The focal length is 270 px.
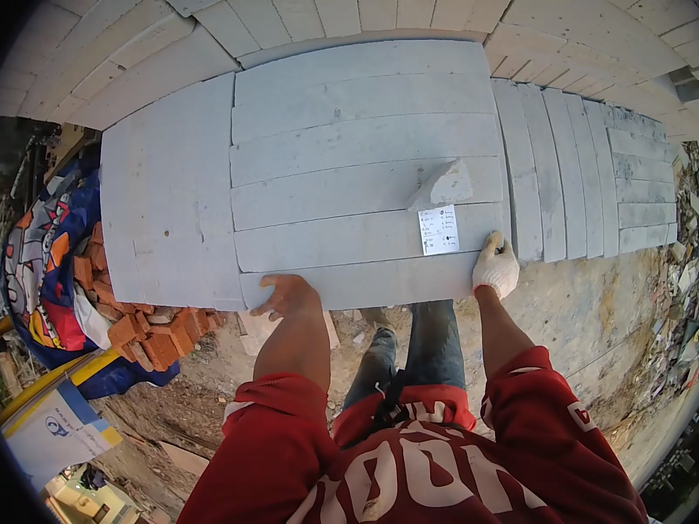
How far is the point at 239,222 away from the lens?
581 mm

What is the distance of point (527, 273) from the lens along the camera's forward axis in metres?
1.259

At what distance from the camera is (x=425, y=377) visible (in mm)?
559

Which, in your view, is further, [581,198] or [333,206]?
[581,198]

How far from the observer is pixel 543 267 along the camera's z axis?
1220 mm

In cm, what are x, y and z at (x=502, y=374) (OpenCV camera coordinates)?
(18.8, 14.3, 27.5)

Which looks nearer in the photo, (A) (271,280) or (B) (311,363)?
(B) (311,363)

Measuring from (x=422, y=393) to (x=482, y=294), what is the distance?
0.789ft

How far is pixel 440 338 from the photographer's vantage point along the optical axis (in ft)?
2.034

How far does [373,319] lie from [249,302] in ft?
2.772

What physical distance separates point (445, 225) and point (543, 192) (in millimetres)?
451

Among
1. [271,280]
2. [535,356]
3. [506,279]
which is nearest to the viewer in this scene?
[535,356]

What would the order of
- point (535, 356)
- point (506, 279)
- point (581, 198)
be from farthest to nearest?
point (581, 198) → point (506, 279) → point (535, 356)

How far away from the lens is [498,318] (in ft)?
1.284

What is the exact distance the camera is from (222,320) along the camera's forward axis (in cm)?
157.0

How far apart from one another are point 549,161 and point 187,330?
1893 millimetres

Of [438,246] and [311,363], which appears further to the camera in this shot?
[438,246]

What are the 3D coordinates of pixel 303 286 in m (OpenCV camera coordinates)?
(-0.098, 0.053, 0.561)

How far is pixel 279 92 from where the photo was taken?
0.501 meters

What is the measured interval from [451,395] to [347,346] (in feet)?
3.367

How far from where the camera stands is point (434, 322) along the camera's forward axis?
659 mm

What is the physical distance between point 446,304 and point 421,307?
0.230ft

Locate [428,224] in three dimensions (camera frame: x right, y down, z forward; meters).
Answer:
(0.161, -0.077, 0.525)
